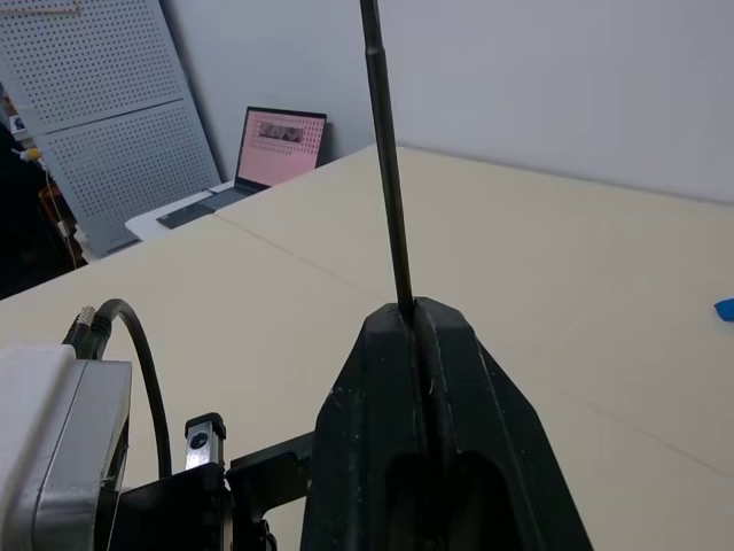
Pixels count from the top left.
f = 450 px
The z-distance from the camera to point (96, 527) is three inches.
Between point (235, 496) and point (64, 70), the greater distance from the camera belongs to point (64, 70).
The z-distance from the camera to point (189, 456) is six inches.
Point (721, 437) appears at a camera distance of twelve inches.
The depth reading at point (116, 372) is four inches.
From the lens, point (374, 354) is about three inches away.
